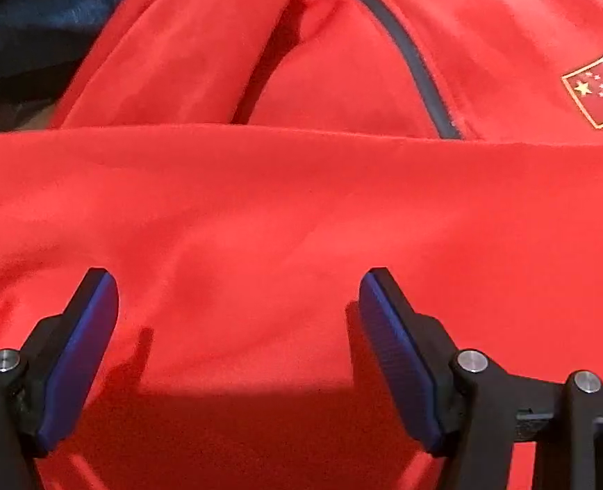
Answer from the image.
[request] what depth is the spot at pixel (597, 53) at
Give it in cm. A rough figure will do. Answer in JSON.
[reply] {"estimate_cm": 19}
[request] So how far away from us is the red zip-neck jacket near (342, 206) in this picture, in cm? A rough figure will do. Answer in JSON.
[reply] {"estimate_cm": 18}
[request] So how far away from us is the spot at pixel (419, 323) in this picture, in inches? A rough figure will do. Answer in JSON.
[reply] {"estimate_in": 4}
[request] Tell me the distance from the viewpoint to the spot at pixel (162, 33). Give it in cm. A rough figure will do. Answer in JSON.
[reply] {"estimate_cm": 17}
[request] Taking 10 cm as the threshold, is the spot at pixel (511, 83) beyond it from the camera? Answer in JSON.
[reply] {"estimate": true}
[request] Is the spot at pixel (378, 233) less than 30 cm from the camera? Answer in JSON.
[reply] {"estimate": true}
